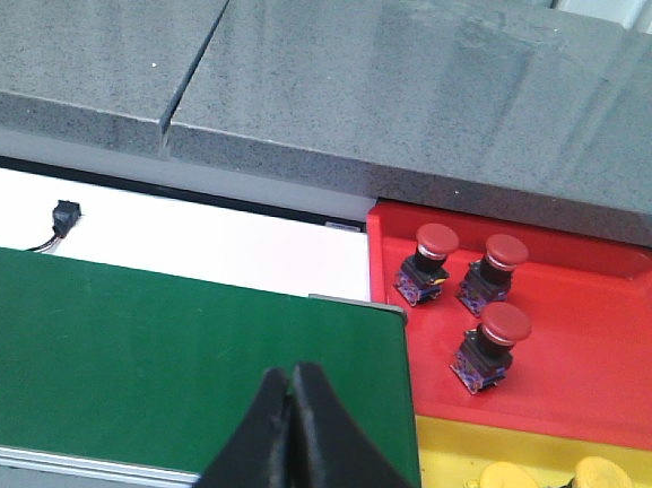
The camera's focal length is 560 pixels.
I need the yellow tray at (454,449) lined up with the gripper without moving the gripper. Should I move it left or right, as it appears in the image?
left

I need the gripper to get closer to the yellow tray at (454,449). In the image, should it go down or up?
down

Which way does the yellow tray at (454,449) have to go in the picture to reach the red button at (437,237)? Up or down?
up

Moving right, would the red button be retreating from the gripper? Yes or no?
yes

